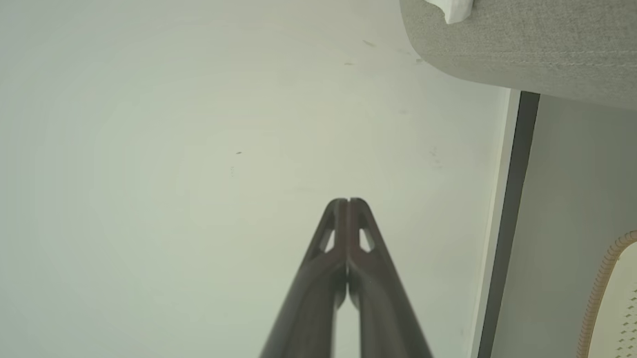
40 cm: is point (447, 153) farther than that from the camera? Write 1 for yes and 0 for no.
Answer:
1
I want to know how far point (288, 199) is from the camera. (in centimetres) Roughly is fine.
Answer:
70 cm
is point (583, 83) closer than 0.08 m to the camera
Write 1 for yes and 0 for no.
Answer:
0
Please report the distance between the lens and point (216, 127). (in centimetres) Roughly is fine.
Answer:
65 cm
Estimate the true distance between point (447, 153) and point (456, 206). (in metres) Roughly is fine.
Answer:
0.13 m
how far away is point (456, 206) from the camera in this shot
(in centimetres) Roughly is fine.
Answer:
70 cm
